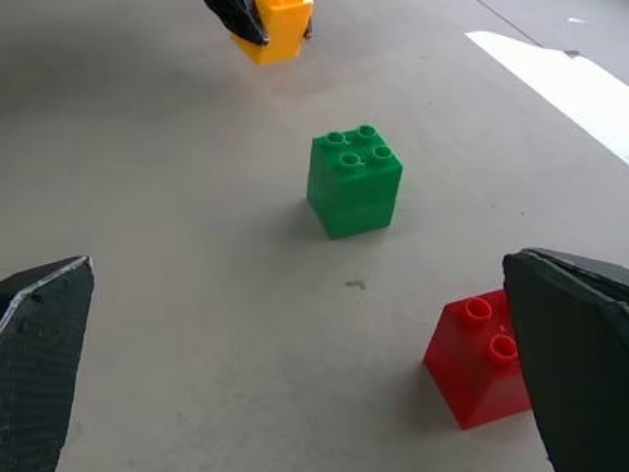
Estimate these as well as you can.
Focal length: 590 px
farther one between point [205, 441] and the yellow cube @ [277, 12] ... The yellow cube @ [277, 12]
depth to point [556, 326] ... 3 inches
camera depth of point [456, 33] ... 16 inches
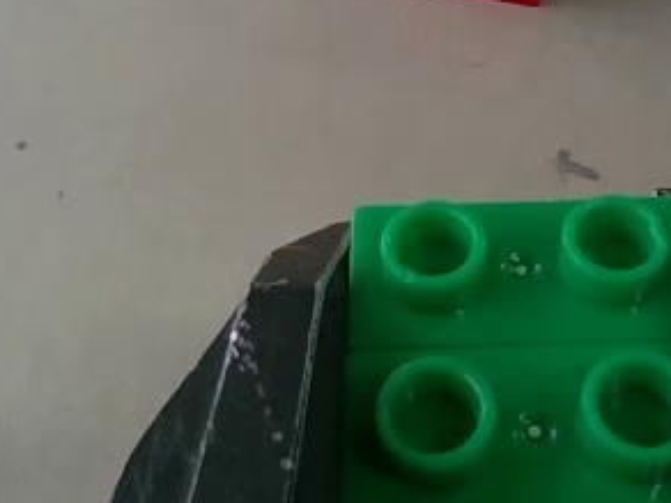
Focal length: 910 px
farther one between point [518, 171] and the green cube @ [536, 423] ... Point [518, 171]
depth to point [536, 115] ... 6 inches
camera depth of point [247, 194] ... 6 inches
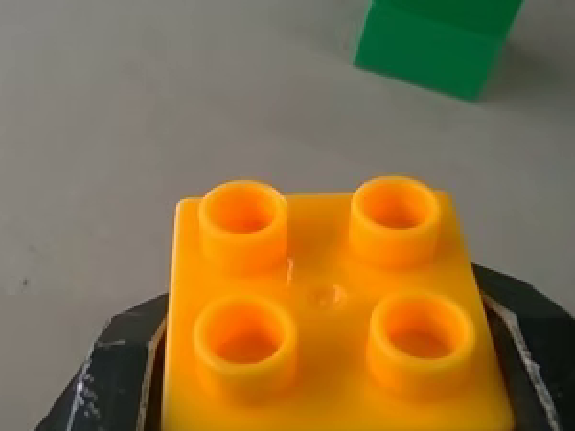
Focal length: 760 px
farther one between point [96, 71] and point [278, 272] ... Point [96, 71]
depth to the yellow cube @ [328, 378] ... 3 inches
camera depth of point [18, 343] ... 5 inches
